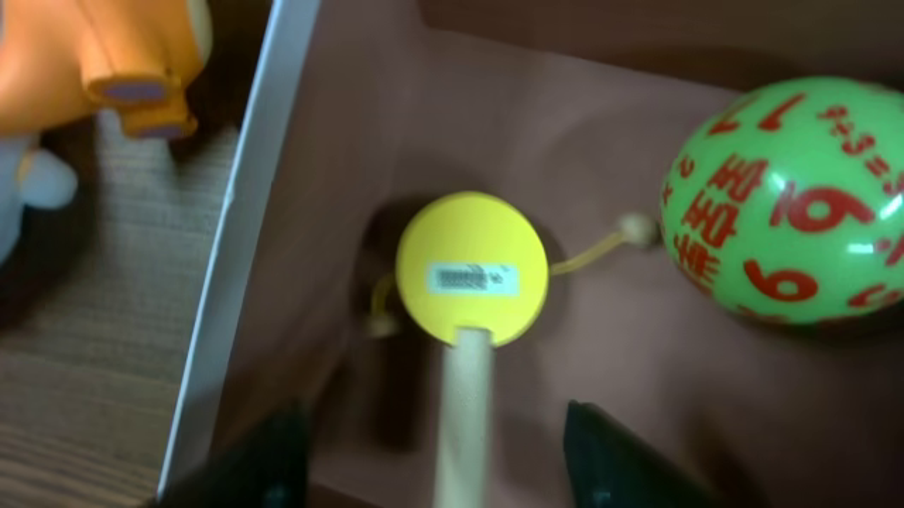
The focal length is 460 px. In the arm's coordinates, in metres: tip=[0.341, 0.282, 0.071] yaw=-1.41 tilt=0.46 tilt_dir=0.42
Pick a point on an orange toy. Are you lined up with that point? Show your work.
Orange toy: at (95, 54)
Spot straight below the gripper: (471, 358)
Gap right in the image: about -0.111 m
Gap up in the image: about 0.095 m
Image right, in the arm's axes = (cos(yaw), sin(yaw)) = (cos(-1.41), sin(-1.41)) = (0.160, -0.987)
Image up, in the arm's axes = (-sin(yaw), cos(yaw)) = (0.987, 0.160)
Move = gap right * image right + gap up * image up = -0.111 * (0.160, -0.987) + 0.095 * (0.987, 0.160) = (0.076, 0.125) m
New position = tip + move = (0.341, 0.282) + (0.076, 0.125) = (0.417, 0.407) m
Length of the move = sqrt(0.076^2 + 0.125^2) = 0.146 m
Lined up (within 0.02 m)? 0.146 >= 0.02, so no
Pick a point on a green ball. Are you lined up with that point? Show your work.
Green ball: at (783, 189)
Spot straight below the gripper: (471, 358)
Gap right in the image: about 0.075 m
Gap up in the image: about 0.050 m
Image right, in the arm's axes = (cos(yaw), sin(yaw)) = (cos(-1.41), sin(-1.41)) = (0.160, -0.987)
Image up, in the arm's axes = (-sin(yaw), cos(yaw)) = (0.987, 0.160)
Move = gap right * image right + gap up * image up = 0.075 * (0.160, -0.987) + 0.050 * (0.987, 0.160) = (0.061, -0.066) m
New position = tip + move = (0.341, 0.282) + (0.061, -0.066) = (0.402, 0.216) m
Length of the move = sqrt(0.061^2 + (-0.066)^2) = 0.090 m
Lined up (within 0.02 m)? 0.090 >= 0.02, so no
